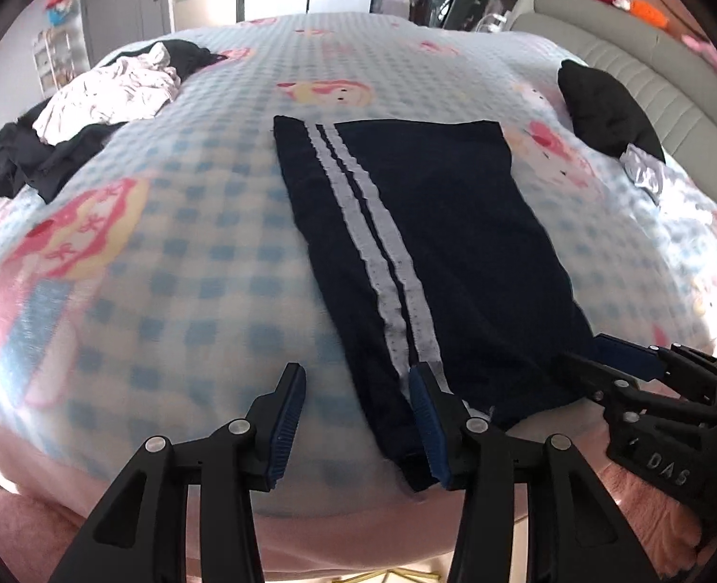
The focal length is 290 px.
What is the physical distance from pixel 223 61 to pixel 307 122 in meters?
0.412

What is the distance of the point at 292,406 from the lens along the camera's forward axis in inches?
3.55

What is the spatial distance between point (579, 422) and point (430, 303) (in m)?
0.127

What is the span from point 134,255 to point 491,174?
26.6 cm

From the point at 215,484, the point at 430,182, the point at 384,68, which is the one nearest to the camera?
the point at 215,484

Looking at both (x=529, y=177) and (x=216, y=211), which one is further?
(x=529, y=177)

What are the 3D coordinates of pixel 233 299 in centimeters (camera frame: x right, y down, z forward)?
(-6.1, 0.4, 13.4)

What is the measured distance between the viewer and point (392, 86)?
1.129 feet

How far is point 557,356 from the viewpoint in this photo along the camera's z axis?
12.8cm

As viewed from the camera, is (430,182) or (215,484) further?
(430,182)

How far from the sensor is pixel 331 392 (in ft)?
0.383

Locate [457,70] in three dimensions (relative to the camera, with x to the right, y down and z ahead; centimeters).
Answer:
(22.1, -48.5, 48.1)

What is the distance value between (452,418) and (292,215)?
14.4 centimetres

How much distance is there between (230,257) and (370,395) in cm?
10.4

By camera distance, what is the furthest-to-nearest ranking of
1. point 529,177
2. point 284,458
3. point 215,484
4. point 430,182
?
point 529,177 > point 430,182 > point 284,458 > point 215,484

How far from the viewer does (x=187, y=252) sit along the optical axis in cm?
14.7

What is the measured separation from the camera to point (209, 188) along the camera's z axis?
17.8 centimetres

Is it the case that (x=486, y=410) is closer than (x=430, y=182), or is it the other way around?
(x=486, y=410)

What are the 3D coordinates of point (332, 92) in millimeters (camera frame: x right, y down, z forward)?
(-32, -253, 309)

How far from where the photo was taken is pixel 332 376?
12.0 cm

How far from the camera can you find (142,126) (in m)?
0.250

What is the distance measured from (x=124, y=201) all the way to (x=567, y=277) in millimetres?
314

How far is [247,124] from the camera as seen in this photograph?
0.234 meters
